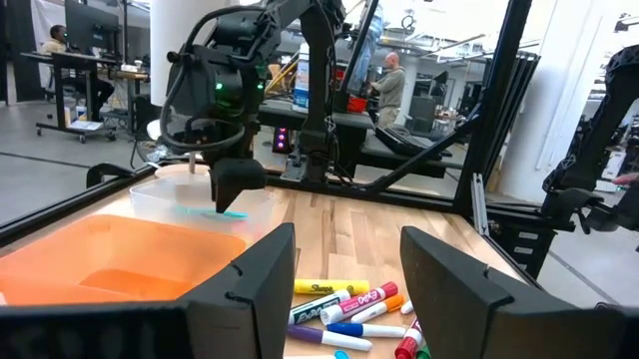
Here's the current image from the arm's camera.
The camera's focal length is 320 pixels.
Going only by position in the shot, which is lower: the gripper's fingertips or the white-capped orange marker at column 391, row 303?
the white-capped orange marker at column 391, row 303
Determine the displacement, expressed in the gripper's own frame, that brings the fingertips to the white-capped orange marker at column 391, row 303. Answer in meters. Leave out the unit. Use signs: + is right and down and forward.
+0.069, +0.201, +0.203
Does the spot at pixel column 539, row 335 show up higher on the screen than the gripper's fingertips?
no
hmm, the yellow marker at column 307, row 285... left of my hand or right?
left
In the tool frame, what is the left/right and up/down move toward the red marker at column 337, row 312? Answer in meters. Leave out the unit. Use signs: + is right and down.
+0.005, +0.186
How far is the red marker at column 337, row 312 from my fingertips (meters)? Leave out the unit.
0.253
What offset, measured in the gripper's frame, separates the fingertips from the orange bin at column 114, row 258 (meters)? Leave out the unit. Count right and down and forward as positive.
-0.263, +0.164, +0.235
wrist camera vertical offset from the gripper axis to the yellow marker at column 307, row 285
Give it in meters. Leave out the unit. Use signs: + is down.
+0.185
